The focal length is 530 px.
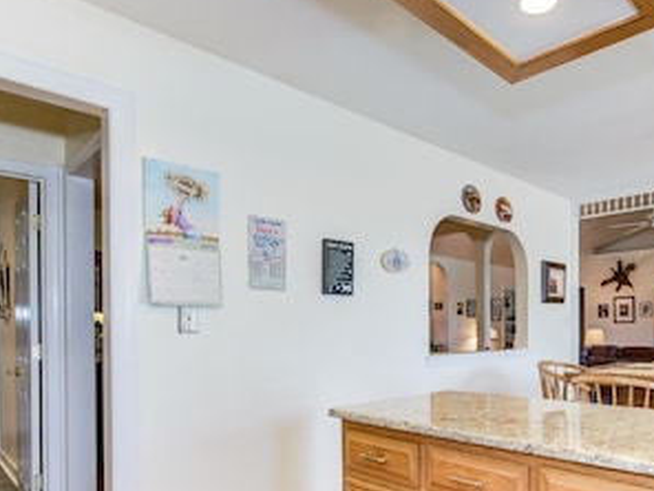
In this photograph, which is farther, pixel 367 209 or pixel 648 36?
pixel 367 209

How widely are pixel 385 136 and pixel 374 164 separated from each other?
0.67 ft

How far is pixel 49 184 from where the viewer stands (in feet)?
10.5

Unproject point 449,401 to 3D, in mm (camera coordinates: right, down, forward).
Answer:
(457, 577, 1832)

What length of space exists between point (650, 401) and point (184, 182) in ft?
7.43

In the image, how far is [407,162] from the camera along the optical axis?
10.7ft

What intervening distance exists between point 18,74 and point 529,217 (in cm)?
336

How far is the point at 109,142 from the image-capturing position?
2.29m

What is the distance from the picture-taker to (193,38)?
2457 millimetres

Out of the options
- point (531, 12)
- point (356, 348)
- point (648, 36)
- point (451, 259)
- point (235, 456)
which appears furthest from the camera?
point (451, 259)

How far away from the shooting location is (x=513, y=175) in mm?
3994

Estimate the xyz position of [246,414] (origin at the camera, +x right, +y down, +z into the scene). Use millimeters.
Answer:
(-342, 780, 2425)

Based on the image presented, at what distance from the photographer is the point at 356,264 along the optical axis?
2919mm

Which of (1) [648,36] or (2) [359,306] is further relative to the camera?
(2) [359,306]

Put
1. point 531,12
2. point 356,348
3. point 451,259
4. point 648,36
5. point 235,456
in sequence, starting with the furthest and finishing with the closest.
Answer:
point 451,259
point 356,348
point 235,456
point 648,36
point 531,12

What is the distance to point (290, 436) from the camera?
8.35 ft

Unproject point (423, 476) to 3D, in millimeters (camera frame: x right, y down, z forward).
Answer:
(284, 681, 1443)

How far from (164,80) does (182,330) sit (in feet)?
3.31

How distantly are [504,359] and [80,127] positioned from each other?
300 cm

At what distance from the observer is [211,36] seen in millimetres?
2423

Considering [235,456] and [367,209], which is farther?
[367,209]

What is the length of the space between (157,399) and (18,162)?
1.58 meters

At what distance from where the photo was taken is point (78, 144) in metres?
3.13
